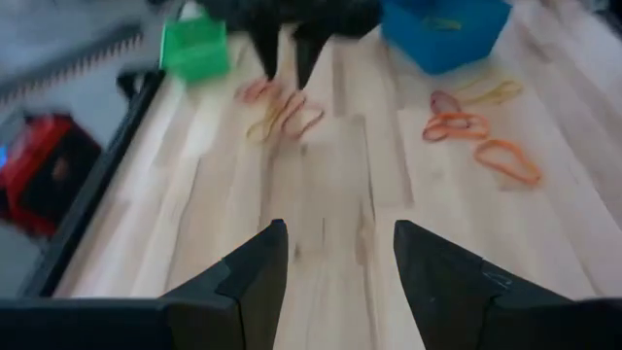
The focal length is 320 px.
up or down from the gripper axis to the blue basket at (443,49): up
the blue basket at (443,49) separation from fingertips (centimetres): 40.1
